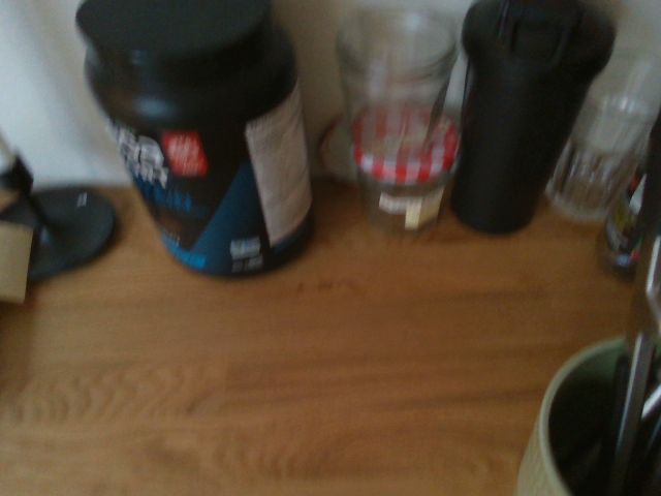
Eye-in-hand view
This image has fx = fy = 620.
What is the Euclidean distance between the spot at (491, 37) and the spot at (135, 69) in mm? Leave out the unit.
221
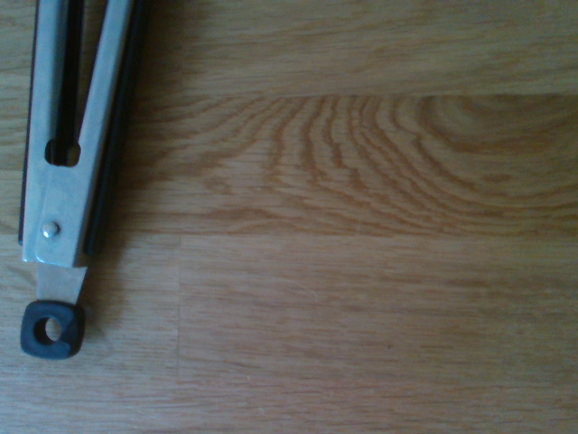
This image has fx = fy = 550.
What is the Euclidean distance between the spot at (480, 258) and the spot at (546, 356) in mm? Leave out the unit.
45
